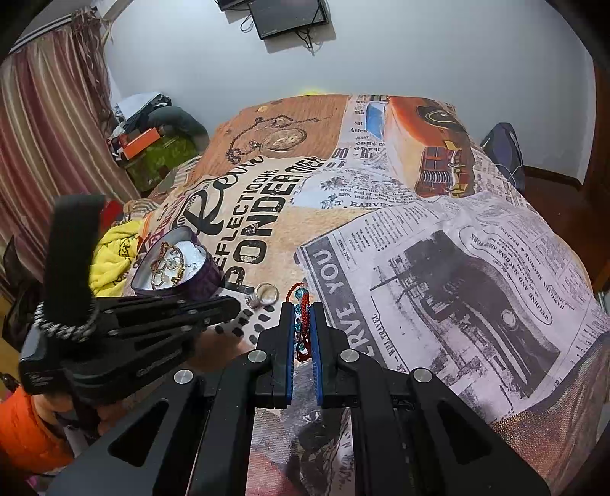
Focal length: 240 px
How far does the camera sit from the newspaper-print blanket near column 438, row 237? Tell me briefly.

Somewhere near 19.8 centimeters.

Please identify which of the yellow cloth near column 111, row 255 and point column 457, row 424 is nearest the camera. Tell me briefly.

Point column 457, row 424, by the look of it.

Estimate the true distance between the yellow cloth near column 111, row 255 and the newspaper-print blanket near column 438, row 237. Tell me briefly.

Straight line: 69.1 centimeters.

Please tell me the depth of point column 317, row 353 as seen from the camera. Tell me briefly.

It's 8.4 centimeters away.

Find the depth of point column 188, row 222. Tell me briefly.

Depth: 31.6 centimeters.

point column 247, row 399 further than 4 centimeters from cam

yes

